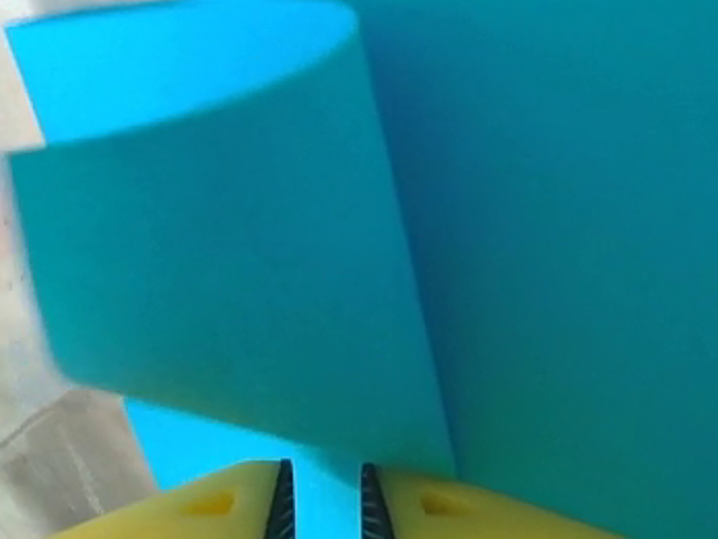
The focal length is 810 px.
how far past the spot at pixel 586,246 is the spot at pixel 135,110, depth-wise
Reply in plain English. Relative to the spot at pixel 586,246, the spot at pixel 135,110 is further back by 1.3 inches.
The spot at pixel 135,110 to the spot at pixel 586,246, how far? Reply in plain English. In the real scene, the spot at pixel 135,110 and the spot at pixel 586,246 are separated by 2.3 inches, point to point.
Is the spot at pixel 642,513 in excess of 5.8 inches from the lens? no
Depth reading at the spot at pixel 56,492? Reply in plain English. From the lens, the spot at pixel 56,492 is about 7.9 inches away.
From the camera, how far is the spot at pixel 665,500? Reply in plain English. The spot at pixel 665,500 lies at roughly 2.7 inches from the camera.
What distance is the spot at pixel 374,292 from the camera at? Reply in plain English. Judging by eye, the spot at pixel 374,292 is 3.1 inches from the camera.
How far is the spot at pixel 135,44 from me, looking through this camera? Reply in plain English. The distance from the camera to the spot at pixel 135,44 is 3.5 inches.
